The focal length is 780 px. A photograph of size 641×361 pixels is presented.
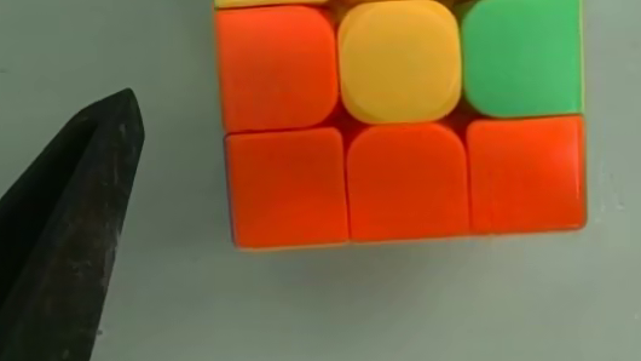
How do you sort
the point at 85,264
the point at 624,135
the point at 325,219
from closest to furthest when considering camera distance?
the point at 85,264, the point at 325,219, the point at 624,135

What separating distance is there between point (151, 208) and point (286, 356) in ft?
0.151

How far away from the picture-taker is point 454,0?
0.394 ft

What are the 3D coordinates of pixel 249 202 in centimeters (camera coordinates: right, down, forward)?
(-1.1, 0.3, 12.1)

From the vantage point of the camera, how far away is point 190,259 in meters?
0.182

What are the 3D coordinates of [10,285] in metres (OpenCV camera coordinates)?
(-0.033, 0.011, 0.086)

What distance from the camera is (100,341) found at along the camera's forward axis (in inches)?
7.32

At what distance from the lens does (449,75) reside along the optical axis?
0.383ft

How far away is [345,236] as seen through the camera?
0.398ft

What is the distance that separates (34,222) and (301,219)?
0.135 feet

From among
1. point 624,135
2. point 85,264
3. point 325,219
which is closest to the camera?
point 85,264

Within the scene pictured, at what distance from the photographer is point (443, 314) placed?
180 mm

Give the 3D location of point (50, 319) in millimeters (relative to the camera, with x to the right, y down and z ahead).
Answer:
(-29, 15, 88)

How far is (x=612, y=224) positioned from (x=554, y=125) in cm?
6.8

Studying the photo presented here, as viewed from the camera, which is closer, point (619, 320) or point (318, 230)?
point (318, 230)

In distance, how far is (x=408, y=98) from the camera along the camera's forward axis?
0.386ft

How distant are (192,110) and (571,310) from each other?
9.8cm

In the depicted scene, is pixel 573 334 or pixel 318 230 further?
pixel 573 334

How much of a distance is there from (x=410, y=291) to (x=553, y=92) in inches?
2.98

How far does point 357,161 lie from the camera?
119 mm

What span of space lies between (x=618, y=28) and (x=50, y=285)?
13.2cm

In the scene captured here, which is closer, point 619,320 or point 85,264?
point 85,264

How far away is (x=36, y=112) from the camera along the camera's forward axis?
0.178 m
